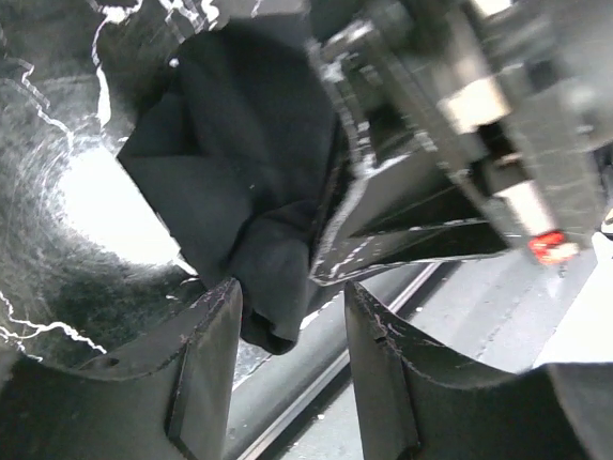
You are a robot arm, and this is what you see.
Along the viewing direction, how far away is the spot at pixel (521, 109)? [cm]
7.0

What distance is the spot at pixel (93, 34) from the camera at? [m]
0.143

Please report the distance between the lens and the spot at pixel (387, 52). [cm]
7.3

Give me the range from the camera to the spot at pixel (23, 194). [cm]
13.2

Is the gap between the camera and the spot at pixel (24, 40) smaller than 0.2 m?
yes

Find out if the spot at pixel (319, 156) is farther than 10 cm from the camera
yes

